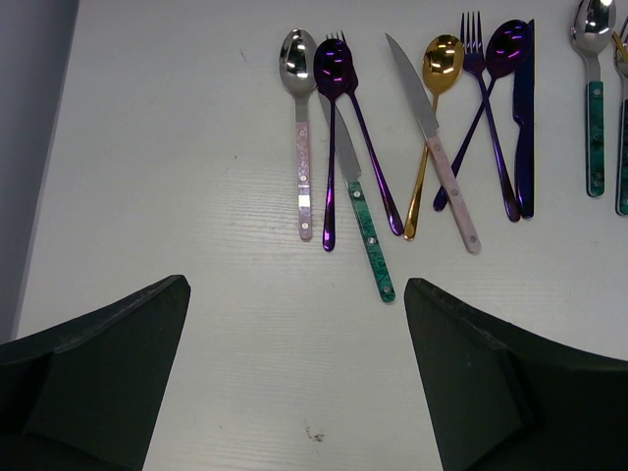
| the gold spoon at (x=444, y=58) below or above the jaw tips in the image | above |
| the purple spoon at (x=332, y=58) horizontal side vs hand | right |
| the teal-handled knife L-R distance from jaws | right by 39 millimetres |
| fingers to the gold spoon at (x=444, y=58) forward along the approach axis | 284 millimetres |
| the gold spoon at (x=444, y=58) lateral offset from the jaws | right by 131 millimetres |
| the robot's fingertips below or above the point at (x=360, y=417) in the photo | above |
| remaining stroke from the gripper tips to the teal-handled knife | 221 millimetres |
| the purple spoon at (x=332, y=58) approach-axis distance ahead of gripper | 286 millimetres |
